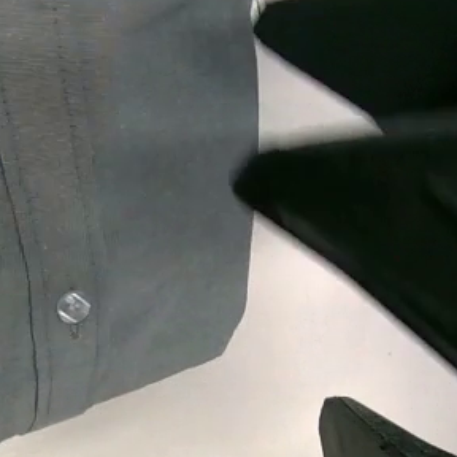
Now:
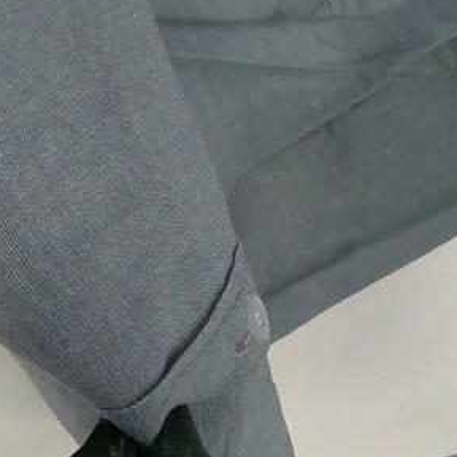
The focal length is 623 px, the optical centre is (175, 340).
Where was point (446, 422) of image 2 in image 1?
out of view
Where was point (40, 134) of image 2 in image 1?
out of view
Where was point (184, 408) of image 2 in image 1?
moved
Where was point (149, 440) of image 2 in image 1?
on the gripper
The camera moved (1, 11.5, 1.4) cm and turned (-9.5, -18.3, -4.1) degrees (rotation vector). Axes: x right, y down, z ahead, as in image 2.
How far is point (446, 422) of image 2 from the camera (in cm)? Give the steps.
Same point in image 1: out of view, so can't triangulate
Estimated depth ≈ 40.4 cm
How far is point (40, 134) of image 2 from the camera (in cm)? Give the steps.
Same point in image 1: out of view, so can't triangulate
Estimated depth ≈ 9.9 cm
